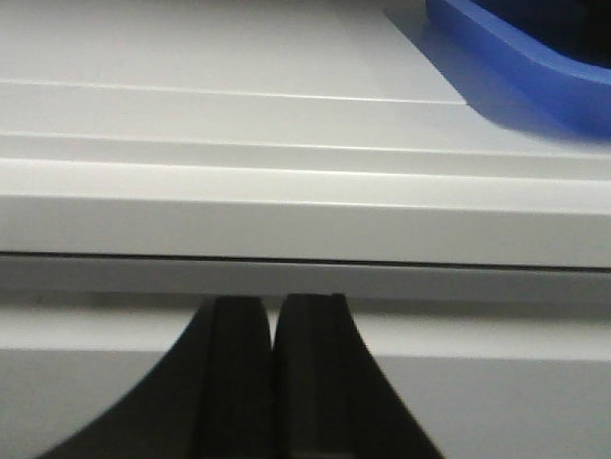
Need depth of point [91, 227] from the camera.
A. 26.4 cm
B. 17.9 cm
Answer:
B
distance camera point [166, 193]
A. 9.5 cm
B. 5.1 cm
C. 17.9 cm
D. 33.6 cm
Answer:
C
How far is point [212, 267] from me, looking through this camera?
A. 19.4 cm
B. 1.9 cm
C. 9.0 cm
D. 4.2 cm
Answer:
A
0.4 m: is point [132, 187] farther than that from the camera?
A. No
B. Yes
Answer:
A
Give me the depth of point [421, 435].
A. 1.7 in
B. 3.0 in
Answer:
B
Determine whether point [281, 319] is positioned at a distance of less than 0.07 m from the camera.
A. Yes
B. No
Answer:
B
